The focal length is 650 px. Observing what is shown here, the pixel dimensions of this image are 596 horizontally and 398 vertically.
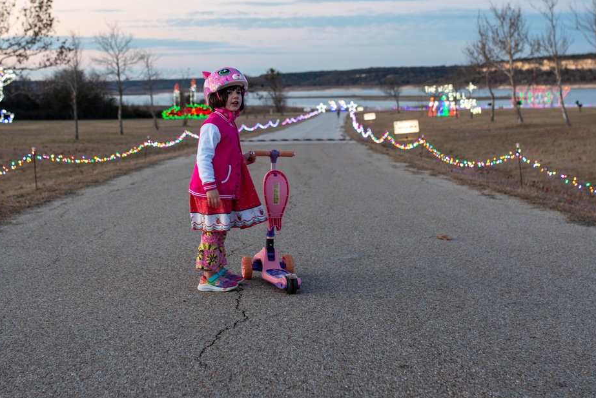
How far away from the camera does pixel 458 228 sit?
7901 millimetres

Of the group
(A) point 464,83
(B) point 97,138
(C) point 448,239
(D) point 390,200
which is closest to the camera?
(C) point 448,239

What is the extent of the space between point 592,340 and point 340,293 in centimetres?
183

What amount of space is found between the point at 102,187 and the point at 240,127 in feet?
109

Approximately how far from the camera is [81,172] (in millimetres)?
18866

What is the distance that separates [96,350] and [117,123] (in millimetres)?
61677

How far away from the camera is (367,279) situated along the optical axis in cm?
553

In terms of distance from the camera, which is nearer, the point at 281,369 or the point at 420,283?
the point at 281,369

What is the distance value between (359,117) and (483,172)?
175 feet

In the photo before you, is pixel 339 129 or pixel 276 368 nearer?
pixel 276 368

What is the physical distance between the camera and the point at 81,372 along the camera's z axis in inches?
143

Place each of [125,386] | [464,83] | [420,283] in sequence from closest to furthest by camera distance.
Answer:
[125,386], [420,283], [464,83]

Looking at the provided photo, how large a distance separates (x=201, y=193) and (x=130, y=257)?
1.83 meters

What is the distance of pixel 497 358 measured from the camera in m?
3.81

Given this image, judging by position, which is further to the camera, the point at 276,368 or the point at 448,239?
the point at 448,239

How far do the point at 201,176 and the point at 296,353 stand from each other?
1593 mm

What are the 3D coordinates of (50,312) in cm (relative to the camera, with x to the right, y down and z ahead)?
(-180, 82, 468)

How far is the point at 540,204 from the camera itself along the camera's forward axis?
9.63m

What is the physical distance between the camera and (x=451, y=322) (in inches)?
174

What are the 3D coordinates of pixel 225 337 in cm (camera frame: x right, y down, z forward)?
(-47, 89, 417)

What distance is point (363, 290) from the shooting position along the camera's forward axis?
519 cm

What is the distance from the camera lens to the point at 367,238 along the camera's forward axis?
23.9 ft

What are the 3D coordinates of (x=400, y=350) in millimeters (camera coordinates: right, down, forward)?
(622, 917, 3924)
